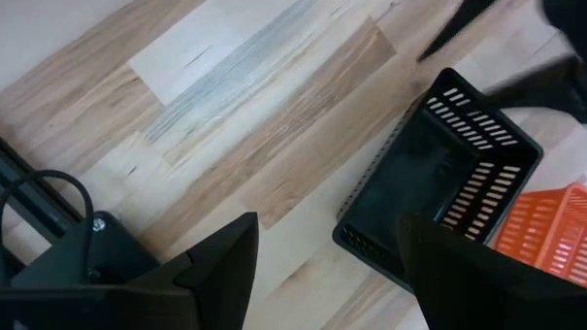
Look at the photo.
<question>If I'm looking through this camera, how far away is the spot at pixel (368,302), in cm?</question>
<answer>Its depth is about 29.2 cm.</answer>
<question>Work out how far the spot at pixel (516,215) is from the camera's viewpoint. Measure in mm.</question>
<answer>It's 299 mm away.</answer>
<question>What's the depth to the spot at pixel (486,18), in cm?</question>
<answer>It's roughly 29.8 cm from the lens.</answer>
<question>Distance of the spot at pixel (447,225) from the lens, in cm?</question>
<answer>28.1 cm.</answer>
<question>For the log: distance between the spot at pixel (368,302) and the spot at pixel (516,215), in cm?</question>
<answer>Approximately 16.8 cm.</answer>
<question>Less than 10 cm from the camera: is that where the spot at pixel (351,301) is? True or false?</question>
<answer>False.</answer>
